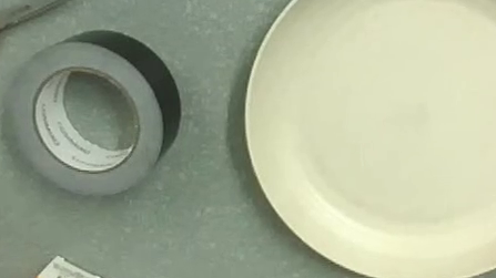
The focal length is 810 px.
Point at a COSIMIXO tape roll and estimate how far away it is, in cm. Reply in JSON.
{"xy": [87, 168], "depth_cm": 62.1}
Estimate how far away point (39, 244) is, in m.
0.703
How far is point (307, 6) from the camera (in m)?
0.568
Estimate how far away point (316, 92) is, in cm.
61.0
